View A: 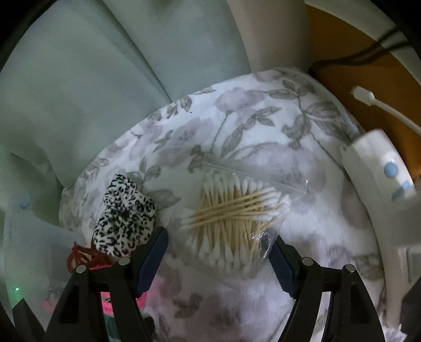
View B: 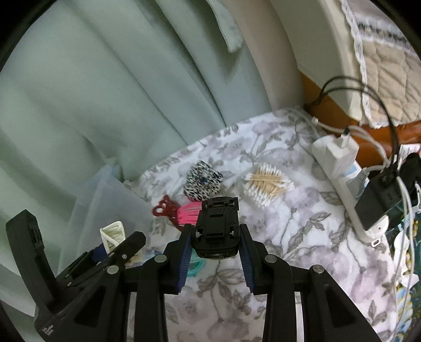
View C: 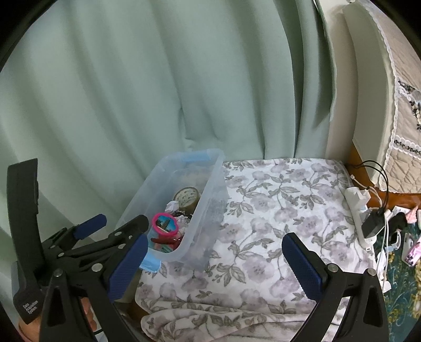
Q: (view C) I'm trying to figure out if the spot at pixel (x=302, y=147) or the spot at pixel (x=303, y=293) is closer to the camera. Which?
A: The spot at pixel (x=303, y=293).
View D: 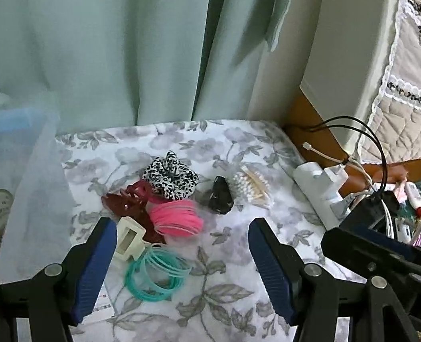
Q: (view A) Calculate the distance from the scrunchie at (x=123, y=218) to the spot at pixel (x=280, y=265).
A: About 0.147 m.
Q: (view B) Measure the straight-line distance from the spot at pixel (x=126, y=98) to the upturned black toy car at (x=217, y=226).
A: About 0.371 m.
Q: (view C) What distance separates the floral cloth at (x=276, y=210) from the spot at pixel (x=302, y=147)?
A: About 0.244 m.
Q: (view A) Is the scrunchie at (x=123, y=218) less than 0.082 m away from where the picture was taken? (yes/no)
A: No.
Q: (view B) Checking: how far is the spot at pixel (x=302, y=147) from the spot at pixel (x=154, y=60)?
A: About 0.323 m.
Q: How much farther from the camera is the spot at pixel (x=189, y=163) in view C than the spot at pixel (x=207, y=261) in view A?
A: 0.366 m.
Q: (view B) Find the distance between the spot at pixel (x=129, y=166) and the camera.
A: About 0.491 m.
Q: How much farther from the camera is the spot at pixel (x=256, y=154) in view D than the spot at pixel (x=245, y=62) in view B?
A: 0.207 m.
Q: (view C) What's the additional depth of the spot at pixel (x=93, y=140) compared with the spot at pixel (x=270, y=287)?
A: About 0.045 m.
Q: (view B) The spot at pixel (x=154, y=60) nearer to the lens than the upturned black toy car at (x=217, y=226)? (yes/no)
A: No.
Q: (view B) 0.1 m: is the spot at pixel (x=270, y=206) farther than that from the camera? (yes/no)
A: Yes.
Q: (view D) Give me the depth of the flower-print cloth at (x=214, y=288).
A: About 0.288 m.
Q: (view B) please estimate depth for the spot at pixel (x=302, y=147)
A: About 0.270 m.
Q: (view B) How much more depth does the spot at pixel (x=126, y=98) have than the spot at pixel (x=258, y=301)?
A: About 0.132 m.
